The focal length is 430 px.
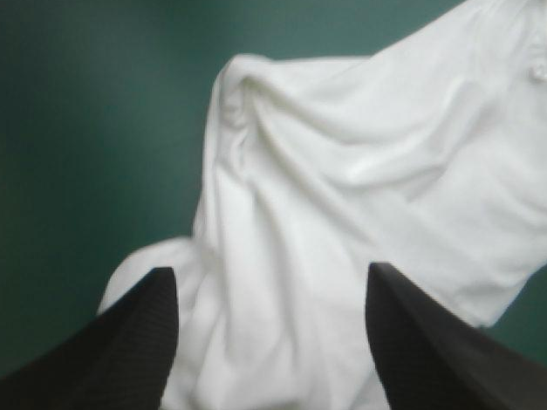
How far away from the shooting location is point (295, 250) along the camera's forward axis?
298mm

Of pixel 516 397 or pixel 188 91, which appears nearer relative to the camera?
pixel 516 397

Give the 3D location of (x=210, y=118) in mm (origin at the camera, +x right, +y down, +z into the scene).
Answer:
(-47, -64, 316)

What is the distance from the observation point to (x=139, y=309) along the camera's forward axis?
93 mm

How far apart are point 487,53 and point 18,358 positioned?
1.312 ft

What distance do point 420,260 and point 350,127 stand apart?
108 millimetres

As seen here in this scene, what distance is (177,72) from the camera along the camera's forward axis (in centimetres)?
32.4

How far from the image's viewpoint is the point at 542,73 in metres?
0.345

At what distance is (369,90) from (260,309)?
184 millimetres

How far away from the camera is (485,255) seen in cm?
30.8

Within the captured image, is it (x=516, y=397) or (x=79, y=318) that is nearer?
(x=516, y=397)

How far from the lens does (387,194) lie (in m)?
0.314

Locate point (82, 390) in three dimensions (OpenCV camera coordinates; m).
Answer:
(-0.028, 0.027, 0.066)

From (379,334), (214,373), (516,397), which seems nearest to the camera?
(516,397)

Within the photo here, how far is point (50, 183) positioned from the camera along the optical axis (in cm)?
29.5

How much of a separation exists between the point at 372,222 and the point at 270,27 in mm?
176

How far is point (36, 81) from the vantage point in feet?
1.021

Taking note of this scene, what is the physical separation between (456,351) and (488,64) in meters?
0.334

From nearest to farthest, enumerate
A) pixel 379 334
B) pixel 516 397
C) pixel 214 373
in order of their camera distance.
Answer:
pixel 516 397 < pixel 379 334 < pixel 214 373

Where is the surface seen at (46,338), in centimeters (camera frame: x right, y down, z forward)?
(-14.0, 8.2, 27.3)

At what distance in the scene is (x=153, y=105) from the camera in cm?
31.5

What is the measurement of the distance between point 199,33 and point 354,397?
0.283m
